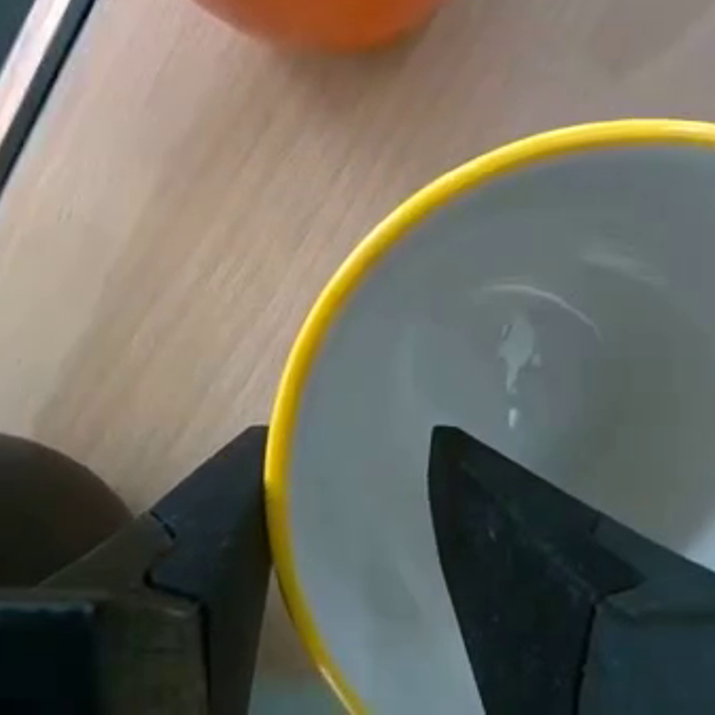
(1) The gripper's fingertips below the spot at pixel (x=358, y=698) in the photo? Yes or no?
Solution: no
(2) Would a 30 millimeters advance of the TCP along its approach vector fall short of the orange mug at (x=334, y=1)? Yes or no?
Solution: yes
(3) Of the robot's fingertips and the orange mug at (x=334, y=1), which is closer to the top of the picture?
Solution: the orange mug at (x=334, y=1)
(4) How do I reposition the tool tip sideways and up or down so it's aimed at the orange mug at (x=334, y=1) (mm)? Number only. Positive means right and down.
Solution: (-4, -71)
